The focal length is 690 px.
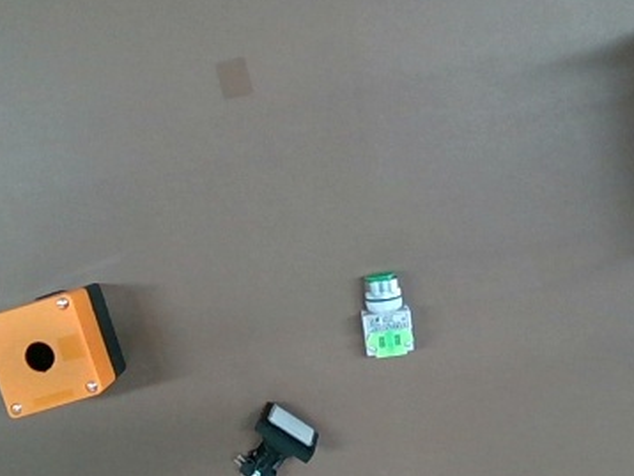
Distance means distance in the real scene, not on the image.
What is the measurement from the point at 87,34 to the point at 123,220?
0.482 feet

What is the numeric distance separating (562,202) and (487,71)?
0.12m

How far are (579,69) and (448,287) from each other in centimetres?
20.1

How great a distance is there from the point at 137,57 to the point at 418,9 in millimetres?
223

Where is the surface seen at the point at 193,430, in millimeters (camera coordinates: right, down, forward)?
(-101, 159, 565)

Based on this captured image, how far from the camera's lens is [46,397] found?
0.50 meters

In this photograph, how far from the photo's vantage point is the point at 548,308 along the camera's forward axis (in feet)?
1.81

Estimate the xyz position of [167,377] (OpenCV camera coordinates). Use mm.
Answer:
(-122, 114, 562)

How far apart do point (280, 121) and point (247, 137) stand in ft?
0.10

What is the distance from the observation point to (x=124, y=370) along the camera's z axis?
56.2 cm

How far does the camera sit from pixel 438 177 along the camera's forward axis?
1.790 ft

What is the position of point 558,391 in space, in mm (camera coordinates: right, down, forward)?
(200, 127, 557)

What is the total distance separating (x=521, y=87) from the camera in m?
0.54

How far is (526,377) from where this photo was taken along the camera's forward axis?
0.56m

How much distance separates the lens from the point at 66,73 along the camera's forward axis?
0.54 meters

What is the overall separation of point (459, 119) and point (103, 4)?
0.29 metres

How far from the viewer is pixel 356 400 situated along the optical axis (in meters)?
0.56

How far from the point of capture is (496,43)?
53.7cm
